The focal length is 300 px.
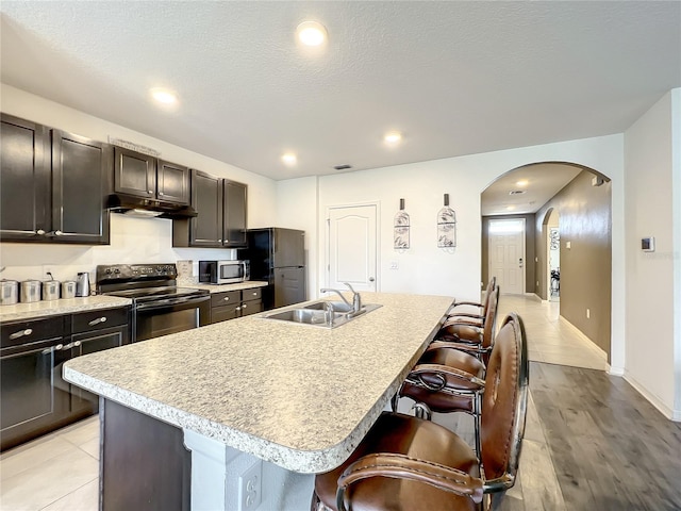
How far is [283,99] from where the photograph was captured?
245cm

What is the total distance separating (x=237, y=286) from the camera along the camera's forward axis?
3670mm

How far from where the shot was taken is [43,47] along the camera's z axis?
185 cm

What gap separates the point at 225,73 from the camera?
2100 millimetres

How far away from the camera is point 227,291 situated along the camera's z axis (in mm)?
3465

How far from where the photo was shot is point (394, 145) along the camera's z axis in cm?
350

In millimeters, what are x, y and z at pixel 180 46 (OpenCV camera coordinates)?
(-979, -1278, 1822)

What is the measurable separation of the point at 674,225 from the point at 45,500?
14.6ft

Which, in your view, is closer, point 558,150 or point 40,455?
point 40,455

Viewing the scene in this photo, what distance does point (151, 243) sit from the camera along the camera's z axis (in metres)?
3.31

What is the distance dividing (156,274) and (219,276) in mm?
690

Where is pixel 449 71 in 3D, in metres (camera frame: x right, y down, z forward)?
(0.76, -1.29, 2.09)

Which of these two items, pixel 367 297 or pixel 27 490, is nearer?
pixel 27 490

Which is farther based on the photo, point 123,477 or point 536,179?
point 536,179

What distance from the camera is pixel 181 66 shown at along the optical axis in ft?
6.60

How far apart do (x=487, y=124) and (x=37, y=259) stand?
4.16 metres

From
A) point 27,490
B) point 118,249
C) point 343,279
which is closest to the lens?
point 27,490

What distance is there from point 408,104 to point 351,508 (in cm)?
270

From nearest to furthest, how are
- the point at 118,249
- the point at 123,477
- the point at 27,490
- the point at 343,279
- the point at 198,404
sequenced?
the point at 198,404 < the point at 123,477 < the point at 27,490 < the point at 118,249 < the point at 343,279

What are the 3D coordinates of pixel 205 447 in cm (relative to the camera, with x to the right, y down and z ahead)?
(-39, 56, 86)

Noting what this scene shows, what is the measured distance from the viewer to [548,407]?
251 cm

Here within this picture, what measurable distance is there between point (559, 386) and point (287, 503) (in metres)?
2.90

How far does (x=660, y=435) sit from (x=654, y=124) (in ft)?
8.16
